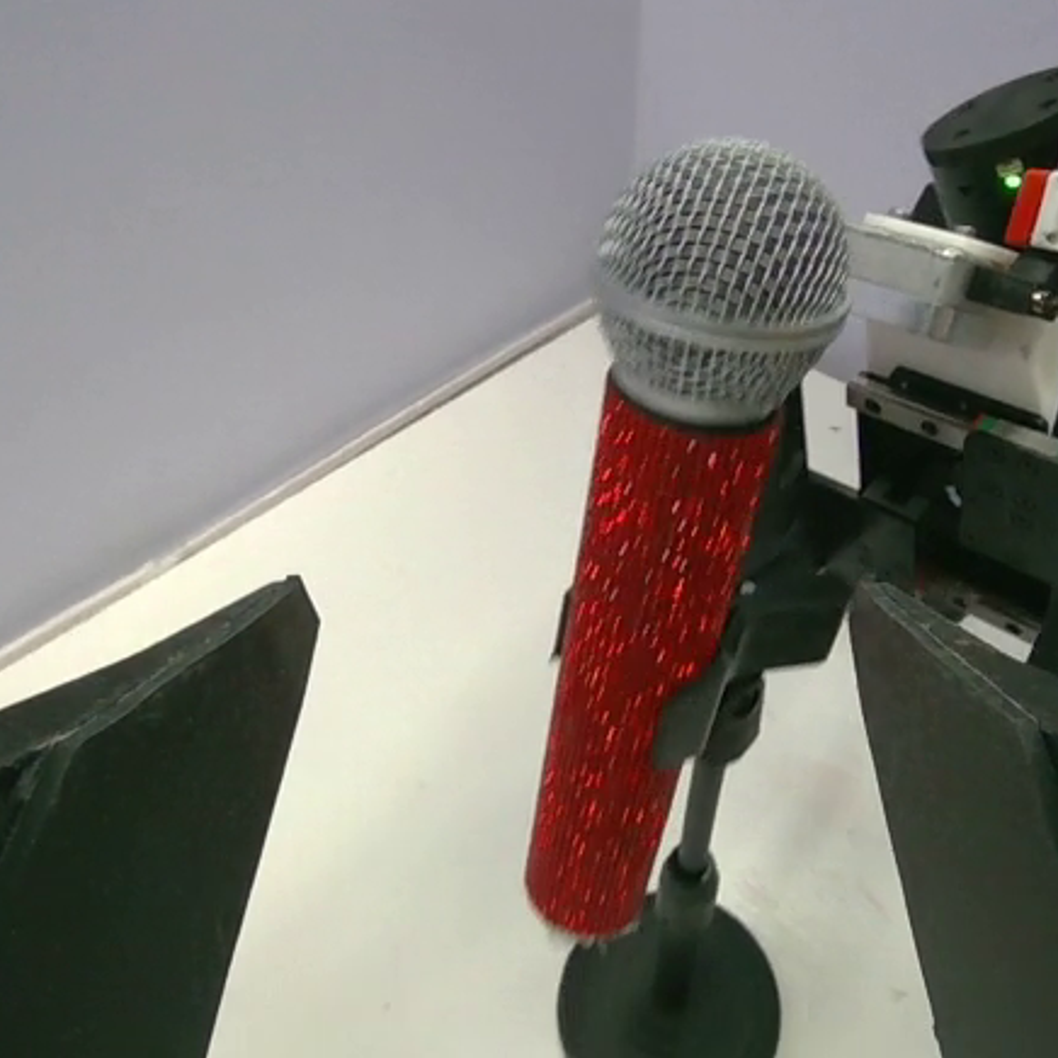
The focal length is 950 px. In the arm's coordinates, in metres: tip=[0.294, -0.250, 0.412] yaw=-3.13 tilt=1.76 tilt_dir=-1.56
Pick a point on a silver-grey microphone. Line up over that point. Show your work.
Silver-grey microphone: pixel (724, 302)
Where the gripper would land: below the image
Gap right in the image: about 0.026 m
Gap up in the image: about 0.052 m
Image right, in the arm's axes = (cos(yaw), sin(yaw)) = (cos(-3.13), sin(-3.13)) = (-1.000, -0.012)
Image up, in the arm's axes = (-sin(yaw), cos(yaw)) = (0.012, -1.000)
Move = gap right * image right + gap up * image up = 0.026 * (-1.000, -0.012) + 0.052 * (0.012, -1.000) = (-0.025, -0.052) m
New position = tip + move = (0.294, -0.250) + (-0.025, -0.052) = (0.269, -0.302) m
Distance to move = sqrt((-0.025)^2 + (-0.052)^2) = 0.058 m
Lined up to begin with (within 0.02 m)? 0.058 >= 0.02, so no
